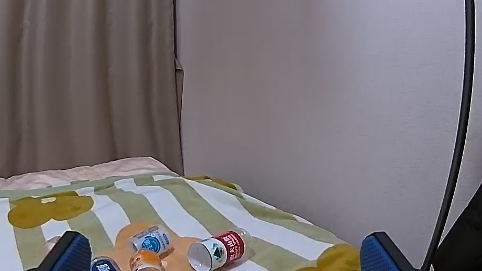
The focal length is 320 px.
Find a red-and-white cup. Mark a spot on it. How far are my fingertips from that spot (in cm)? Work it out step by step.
Where the fingertips would meet: pixel (225, 233), depth ≈ 12.9 cm
Red-and-white cup: pixel (221, 250), depth ≈ 56.0 cm
Ahead = object depth − fingertip depth = 56.0 − 12.9 = 43.1 cm
Right of the fingertips ≈ -0.4 cm
Down from the fingertips ≈ 15.4 cm
Total distance = √(ahead² + right² + down²) = √(43.1² + (-0.4)² + 15.4²) = 45.8 cm
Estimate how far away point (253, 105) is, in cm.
103.9
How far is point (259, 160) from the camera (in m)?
1.052
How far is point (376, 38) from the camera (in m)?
0.674
